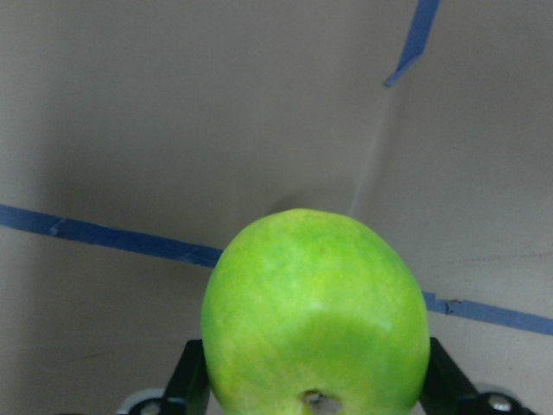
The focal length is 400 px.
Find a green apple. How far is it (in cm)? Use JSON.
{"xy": [315, 323], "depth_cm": 11.0}
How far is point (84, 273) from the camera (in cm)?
19.0
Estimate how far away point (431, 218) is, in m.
0.203
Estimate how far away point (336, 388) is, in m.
0.115
